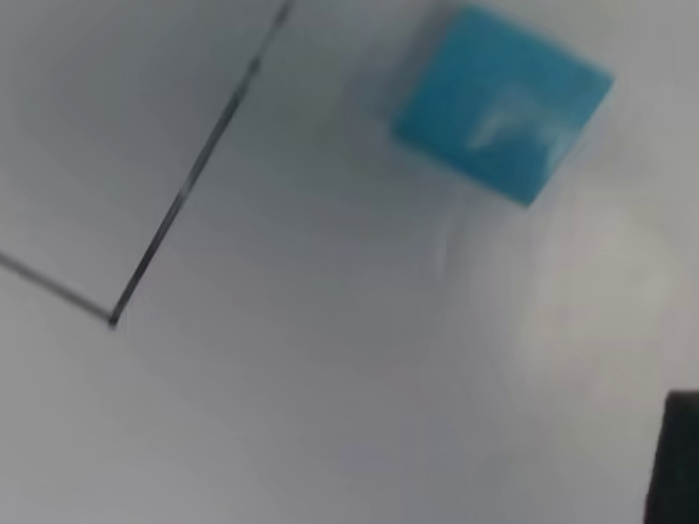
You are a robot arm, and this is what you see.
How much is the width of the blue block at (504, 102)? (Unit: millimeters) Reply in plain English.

In reality, the blue block at (504, 102) is 42 millimeters wide.

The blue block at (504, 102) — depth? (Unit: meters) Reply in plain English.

The blue block at (504, 102) lies at roughly 0.253 meters from the camera.

